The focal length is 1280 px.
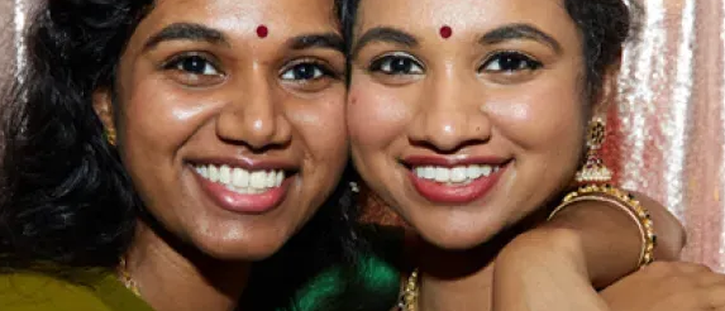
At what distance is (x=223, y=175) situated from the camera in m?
1.83

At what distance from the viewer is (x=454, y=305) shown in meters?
1.79

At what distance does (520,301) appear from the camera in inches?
57.9

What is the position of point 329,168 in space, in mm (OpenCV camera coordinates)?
(-47, 20, 1866)

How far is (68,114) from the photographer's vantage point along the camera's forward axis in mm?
1986

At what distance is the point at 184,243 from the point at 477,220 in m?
0.53

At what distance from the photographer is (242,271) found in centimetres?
204

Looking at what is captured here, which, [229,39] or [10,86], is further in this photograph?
[10,86]

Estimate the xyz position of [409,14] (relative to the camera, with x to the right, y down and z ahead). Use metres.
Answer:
(0.06, -0.18, 1.67)

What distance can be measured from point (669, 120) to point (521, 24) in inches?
41.6

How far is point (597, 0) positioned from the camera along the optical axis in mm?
1744

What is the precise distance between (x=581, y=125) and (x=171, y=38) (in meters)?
0.58

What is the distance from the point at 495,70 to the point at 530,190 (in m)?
0.16

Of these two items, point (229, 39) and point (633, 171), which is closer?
point (229, 39)

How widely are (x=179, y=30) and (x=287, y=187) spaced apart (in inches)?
10.6

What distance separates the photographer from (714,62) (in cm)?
257

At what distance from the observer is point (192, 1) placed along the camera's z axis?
5.96 feet

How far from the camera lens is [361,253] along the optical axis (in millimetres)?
2271

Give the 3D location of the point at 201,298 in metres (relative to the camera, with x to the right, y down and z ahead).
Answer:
(-0.25, 0.22, 1.98)

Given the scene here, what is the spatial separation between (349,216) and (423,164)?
0.63 metres

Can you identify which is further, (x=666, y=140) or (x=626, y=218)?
(x=666, y=140)
